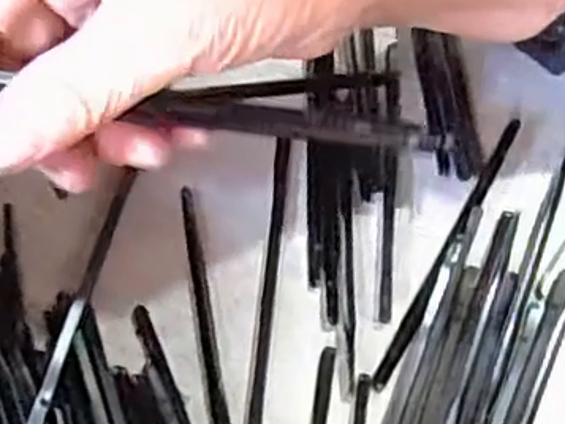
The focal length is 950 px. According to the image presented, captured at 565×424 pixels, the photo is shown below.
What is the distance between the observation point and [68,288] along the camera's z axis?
26.8 centimetres

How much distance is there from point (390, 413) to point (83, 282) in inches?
3.70

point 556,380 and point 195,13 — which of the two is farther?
point 556,380

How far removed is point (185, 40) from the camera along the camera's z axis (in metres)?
0.219

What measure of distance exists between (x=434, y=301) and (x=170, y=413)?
0.082m

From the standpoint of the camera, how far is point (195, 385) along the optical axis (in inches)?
10.23

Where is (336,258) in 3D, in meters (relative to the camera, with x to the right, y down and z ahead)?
(0.016, 0.014, 0.282)

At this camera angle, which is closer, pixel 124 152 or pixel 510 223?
pixel 124 152

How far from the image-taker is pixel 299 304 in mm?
271

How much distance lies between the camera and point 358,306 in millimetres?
273

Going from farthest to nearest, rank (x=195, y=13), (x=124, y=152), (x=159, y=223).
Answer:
(x=159, y=223) → (x=124, y=152) → (x=195, y=13)

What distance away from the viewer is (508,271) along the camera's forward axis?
28.2 cm

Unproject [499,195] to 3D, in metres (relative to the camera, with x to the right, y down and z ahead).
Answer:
(0.065, -0.005, 0.293)

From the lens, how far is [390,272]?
10.94 inches

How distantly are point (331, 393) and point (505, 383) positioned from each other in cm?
4.8

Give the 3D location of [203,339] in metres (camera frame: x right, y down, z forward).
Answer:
(-0.022, 0.036, 0.267)

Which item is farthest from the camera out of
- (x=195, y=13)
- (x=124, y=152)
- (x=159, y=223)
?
(x=159, y=223)

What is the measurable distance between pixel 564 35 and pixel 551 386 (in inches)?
3.92

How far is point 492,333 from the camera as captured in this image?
0.271 m

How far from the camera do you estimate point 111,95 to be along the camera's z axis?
222 mm

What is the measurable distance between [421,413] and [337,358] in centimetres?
2.7

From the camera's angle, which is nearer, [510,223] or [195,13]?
[195,13]

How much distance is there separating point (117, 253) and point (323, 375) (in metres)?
0.070
